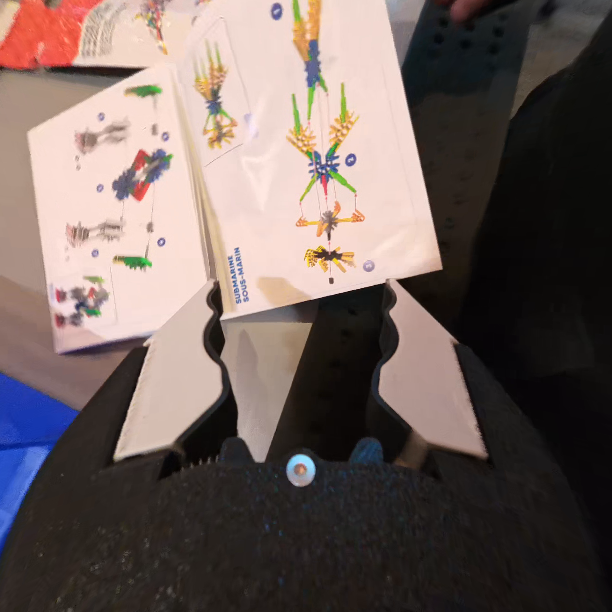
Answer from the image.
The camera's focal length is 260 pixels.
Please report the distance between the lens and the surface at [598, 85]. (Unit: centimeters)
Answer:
12.5 cm
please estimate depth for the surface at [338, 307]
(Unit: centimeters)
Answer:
18.1 cm
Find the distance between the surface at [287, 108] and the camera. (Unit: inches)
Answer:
5.9 in
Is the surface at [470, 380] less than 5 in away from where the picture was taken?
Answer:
Yep
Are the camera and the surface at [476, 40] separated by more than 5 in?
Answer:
Yep
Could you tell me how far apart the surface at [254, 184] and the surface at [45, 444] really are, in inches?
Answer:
7.4 in
